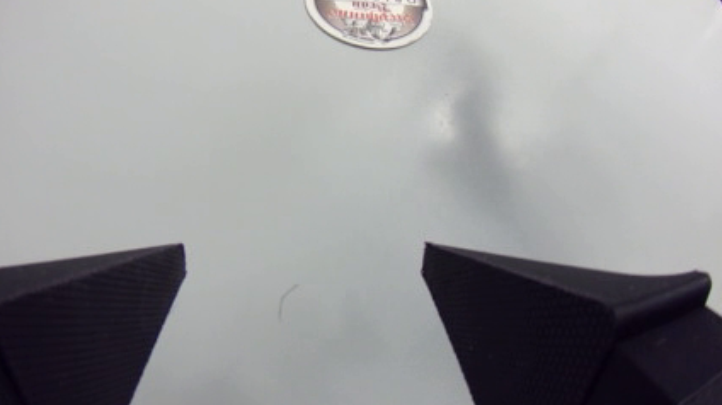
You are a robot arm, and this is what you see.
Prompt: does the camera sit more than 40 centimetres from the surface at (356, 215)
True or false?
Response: false

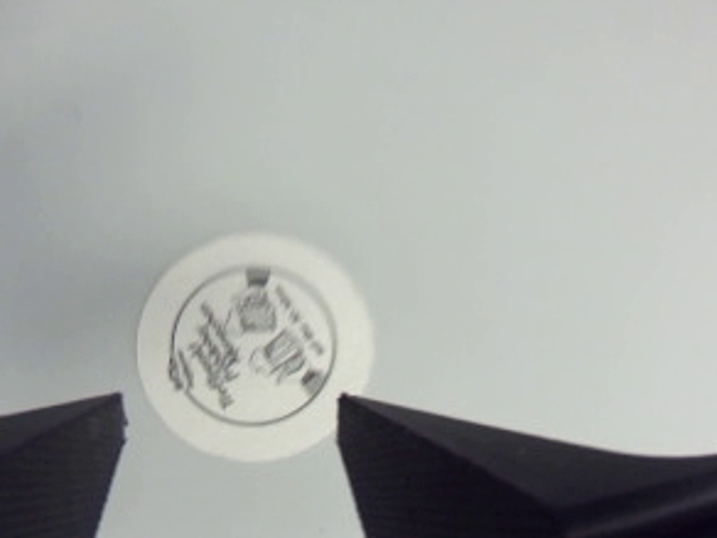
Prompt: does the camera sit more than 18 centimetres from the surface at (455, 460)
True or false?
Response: false

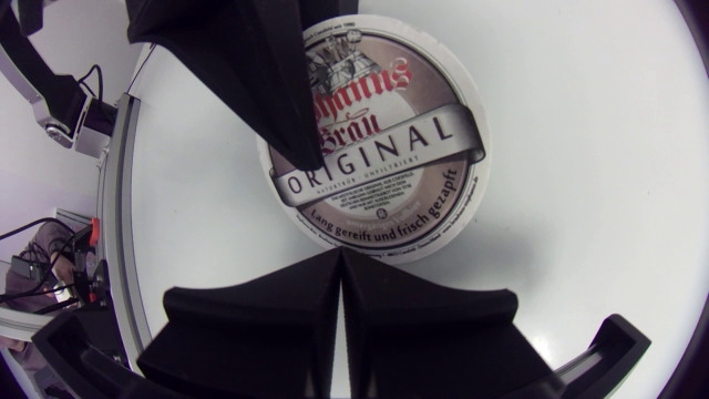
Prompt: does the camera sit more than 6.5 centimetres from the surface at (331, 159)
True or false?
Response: true

